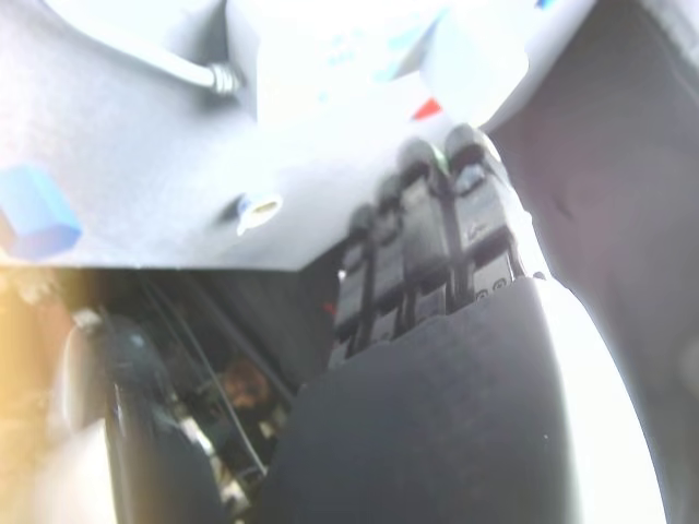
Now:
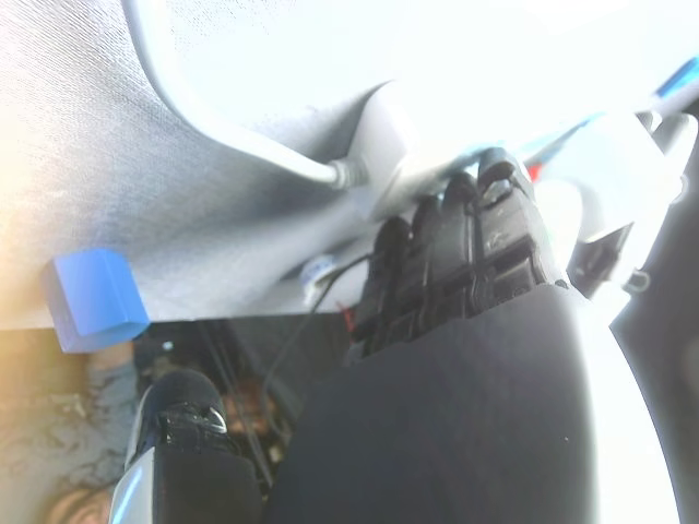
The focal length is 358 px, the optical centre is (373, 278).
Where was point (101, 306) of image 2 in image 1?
[34, 209]
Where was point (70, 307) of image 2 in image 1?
[6, 211]
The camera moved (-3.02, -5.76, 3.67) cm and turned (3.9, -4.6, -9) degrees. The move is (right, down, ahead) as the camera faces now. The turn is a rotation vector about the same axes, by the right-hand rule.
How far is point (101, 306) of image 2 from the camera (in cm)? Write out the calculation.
Match in image 1: (34, 209)
Lens distortion: small
Without the rotation = (34, 209) rotated by (-3.9, 4.6, 9) degrees = (101, 192)
Parallax in y = 192 - 306 = -114 px
Pixels from centre = 192 - 278 = -86 px
Depth = (focal length * move down - pixels from centre * move ahead) / parallax = (358 * (-5.76) - (-86) * 3.67) / (-114) = (-2062.08 - (-315.62)) / (-114) = -1746.46 / (-114) = 15.3 cm
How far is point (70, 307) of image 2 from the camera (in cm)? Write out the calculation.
Match in image 1: (6, 211)
Lens distortion: too large to triangulate
Estimated depth: about 14.5 cm
